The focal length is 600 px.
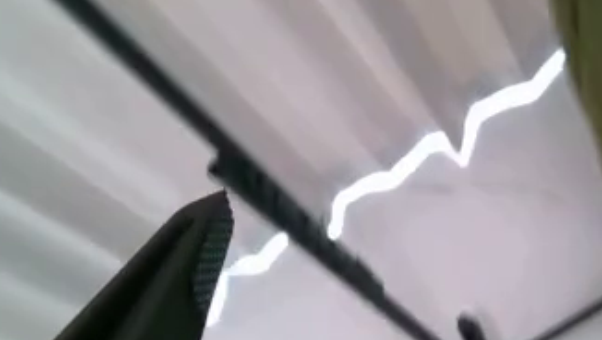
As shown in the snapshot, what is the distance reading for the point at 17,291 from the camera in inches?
59.46

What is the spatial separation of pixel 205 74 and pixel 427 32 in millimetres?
483

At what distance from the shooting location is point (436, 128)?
149.1 cm

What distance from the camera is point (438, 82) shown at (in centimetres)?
140.9

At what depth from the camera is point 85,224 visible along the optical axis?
1.474 meters

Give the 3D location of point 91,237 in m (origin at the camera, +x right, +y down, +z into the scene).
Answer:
(-0.477, 0.162, 1.489)

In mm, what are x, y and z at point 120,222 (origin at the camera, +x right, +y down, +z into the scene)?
(-413, 128, 1497)

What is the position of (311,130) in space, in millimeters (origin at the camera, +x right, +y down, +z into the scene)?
(30, -91, 1451)

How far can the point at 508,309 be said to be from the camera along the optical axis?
1123 millimetres

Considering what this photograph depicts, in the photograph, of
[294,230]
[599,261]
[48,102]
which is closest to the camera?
[294,230]

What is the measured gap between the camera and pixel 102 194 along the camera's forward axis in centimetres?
145.4

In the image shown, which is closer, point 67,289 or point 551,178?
point 551,178

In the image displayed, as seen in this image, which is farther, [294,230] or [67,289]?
[67,289]

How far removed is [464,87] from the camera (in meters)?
1.434

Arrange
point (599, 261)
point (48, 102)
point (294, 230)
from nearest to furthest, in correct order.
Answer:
1. point (294, 230)
2. point (599, 261)
3. point (48, 102)

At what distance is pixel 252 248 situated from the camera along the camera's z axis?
164.8 cm

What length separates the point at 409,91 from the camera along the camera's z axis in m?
1.417

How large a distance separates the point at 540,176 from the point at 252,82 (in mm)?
666

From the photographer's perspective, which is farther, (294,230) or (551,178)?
(551,178)

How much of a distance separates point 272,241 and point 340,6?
2.162 ft

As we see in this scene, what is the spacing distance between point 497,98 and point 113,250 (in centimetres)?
100.6

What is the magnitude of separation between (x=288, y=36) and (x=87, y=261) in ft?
2.387

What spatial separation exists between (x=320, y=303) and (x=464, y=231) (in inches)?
15.56
